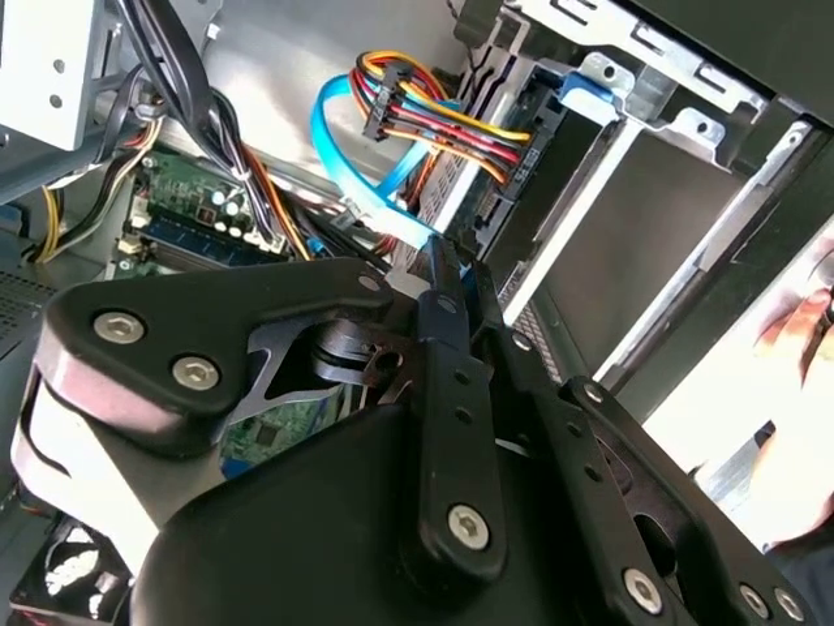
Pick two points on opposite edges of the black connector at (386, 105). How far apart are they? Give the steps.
Physical size: about 2.4 cm
Edge pixels: (374, 140), (401, 63)
Size in the image = sqrt((401 - 374)^2 + (140 - 63)^2) = 82 px
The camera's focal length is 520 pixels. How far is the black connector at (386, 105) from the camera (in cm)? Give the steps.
Distance = focal length * physical size / size in the image = 520 * 2.4 / 82 = 15.2 cm
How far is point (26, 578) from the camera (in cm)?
29.1
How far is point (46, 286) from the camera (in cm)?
30.3
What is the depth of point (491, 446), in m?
0.08
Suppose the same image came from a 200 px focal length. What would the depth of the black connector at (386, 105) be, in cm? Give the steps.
Distance = focal length * physical size / size in the image = 200 * 2.4 / 82 = 5.9 cm
